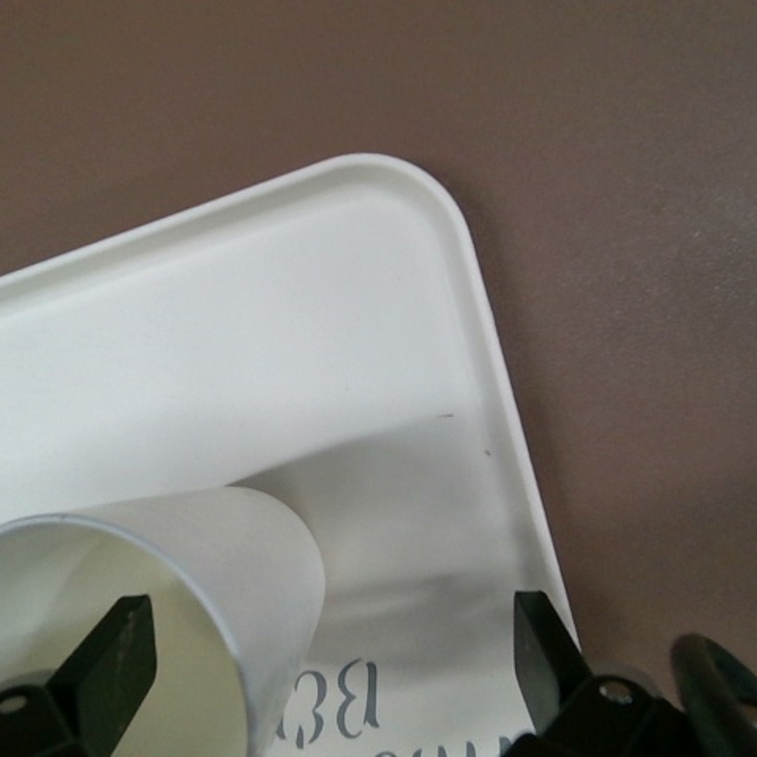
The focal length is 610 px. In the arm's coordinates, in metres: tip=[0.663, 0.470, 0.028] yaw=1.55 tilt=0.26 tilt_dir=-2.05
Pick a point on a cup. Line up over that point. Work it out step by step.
Cup: at (204, 576)
Going straight down, the gripper lands at: (333, 602)
Error right in the picture ≈ -0.012 m
Error up in the picture ≈ 0.021 m
Picture right, in the arm's axes = (cos(yaw), sin(yaw)) = (cos(1.55), sin(1.55)) = (0.021, 1.000)
Picture up, in the arm's axes = (-sin(yaw), cos(yaw)) = (-1.000, 0.021)
Move = error right · picture right + error up · picture up = -0.012 · (0.021, 1.000) + 0.021 · (-1.000, 0.021) = (-0.021, -0.012) m
Target = tip + move = (0.663, 0.470) + (-0.021, -0.012) = (0.642, 0.458) m
Distance to move = √((-0.021)² + (-0.012)²) = 0.024 m
Lined up before moving (within 0.02 m)? 0.024 ≥ 0.02, so no
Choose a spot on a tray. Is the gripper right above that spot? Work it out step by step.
Tray: at (261, 331)
Going straight down, the gripper lands at: (333, 602)
Error right in the picture ≈ -0.030 m
Error up in the picture ≈ 0.075 m
Picture right, in the arm's axes = (cos(yaw), sin(yaw)) = (cos(1.55), sin(1.55)) = (0.021, 1.000)
Picture up, in the arm's axes = (-sin(yaw), cos(yaw)) = (-1.000, 0.021)
Move = error right · picture right + error up · picture up = -0.030 · (0.021, 1.000) + 0.075 · (-1.000, 0.021) = (-0.076, -0.028) m
Target = tip + move = (0.663, 0.470) + (-0.076, -0.028) = (0.587, 0.442) m
Distance to move = √((-0.076)² + (-0.028)²) = 0.081 m
Lined up (within 0.02 m)? 0.081 ≥ 0.02, so no
